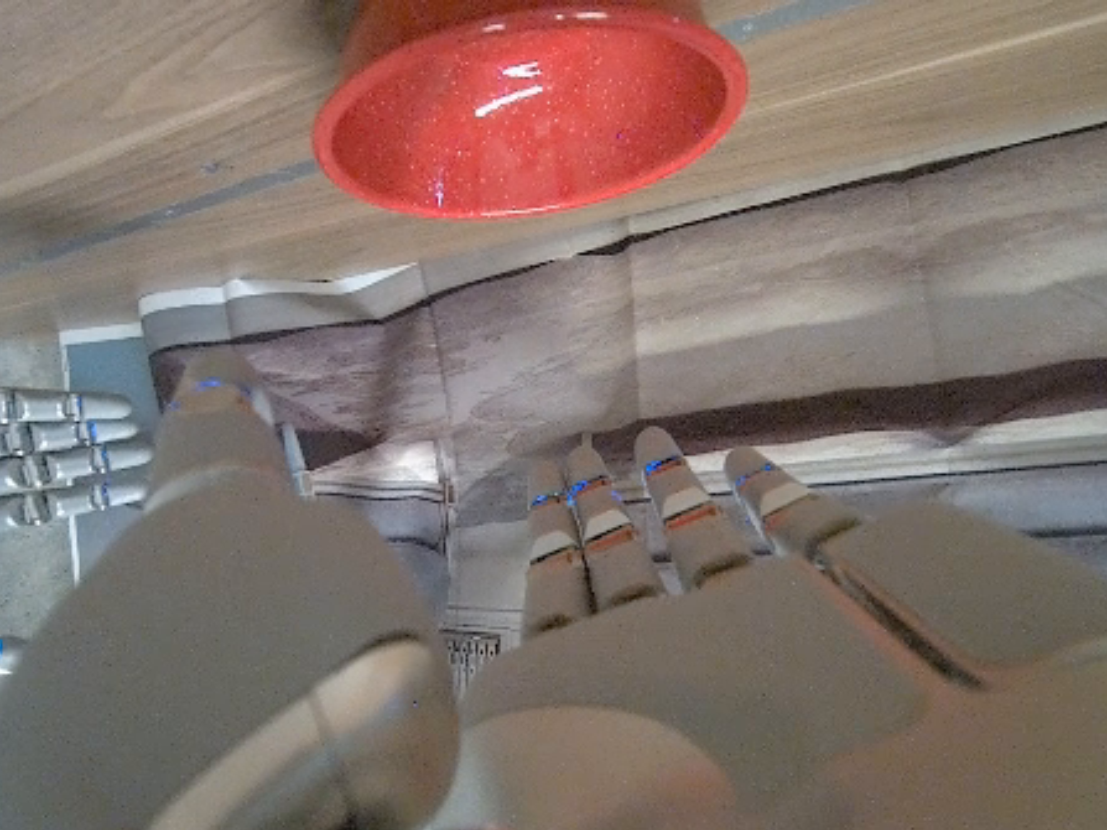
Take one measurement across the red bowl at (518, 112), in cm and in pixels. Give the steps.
True span ≈ 14.7 cm
Edge pixels: (317, 116), (740, 106)
Span in pixels = √((740 - 317)² + (116 - 106)²) = 423 px
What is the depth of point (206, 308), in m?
0.598
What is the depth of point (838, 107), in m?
0.349
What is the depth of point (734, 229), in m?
0.489
